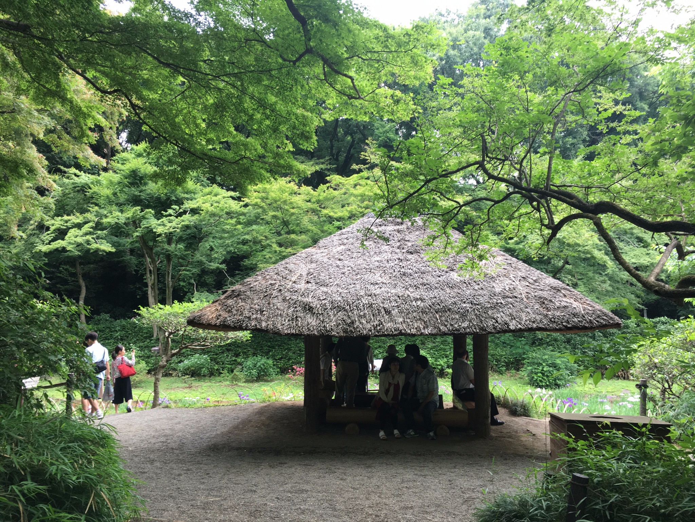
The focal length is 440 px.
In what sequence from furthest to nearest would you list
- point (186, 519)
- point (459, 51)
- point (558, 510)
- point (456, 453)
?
point (459, 51), point (456, 453), point (186, 519), point (558, 510)

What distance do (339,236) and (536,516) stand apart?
5820mm

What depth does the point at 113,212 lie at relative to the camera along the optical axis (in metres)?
15.1

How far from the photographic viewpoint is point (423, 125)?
4.53 meters

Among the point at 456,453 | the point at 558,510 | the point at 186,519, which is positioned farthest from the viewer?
the point at 456,453

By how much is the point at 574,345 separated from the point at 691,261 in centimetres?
1363

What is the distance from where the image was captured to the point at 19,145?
25.6ft

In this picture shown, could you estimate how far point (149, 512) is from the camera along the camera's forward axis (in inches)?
153

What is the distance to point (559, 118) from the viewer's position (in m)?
4.19

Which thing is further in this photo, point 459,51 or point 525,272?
point 459,51

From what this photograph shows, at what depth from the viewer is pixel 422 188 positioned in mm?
4559

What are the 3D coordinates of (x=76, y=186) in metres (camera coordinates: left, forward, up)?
(9.82, 15.88, 2.69)

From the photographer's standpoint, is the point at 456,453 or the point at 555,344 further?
the point at 555,344

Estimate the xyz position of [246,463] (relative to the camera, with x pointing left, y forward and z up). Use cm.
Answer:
(129, 559, -257)

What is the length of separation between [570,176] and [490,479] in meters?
3.55

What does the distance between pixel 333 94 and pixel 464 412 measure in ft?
16.8

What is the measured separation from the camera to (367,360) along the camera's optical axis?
815 centimetres

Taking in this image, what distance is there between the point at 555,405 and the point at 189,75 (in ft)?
29.5

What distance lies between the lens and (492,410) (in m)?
7.66

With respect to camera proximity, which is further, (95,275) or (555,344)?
(95,275)

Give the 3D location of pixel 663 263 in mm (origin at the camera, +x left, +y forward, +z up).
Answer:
(-2682, 3711, -24)

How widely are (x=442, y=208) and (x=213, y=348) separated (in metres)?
13.6

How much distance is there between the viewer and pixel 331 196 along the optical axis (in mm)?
13828
